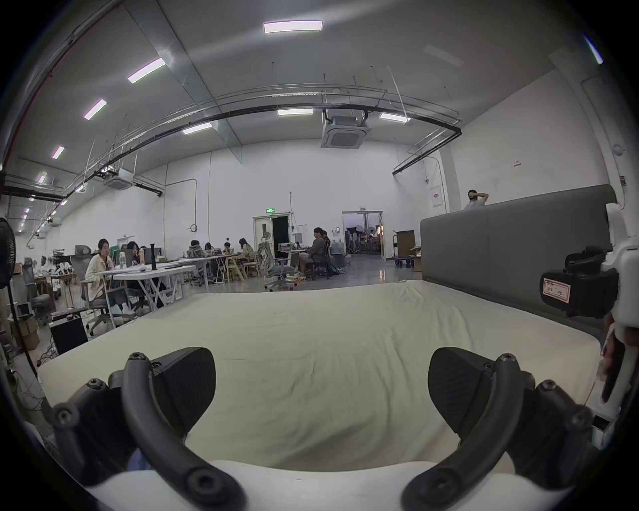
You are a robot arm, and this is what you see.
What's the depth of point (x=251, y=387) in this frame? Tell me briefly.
The depth is 0.39 m.

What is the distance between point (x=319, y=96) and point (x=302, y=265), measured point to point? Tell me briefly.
Somewhere around 4.97 m.

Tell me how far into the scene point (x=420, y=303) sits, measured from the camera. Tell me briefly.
It's about 0.91 m away.

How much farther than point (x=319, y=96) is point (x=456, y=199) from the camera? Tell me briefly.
by 2.06 m

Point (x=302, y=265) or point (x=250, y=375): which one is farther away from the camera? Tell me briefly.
Point (x=302, y=265).

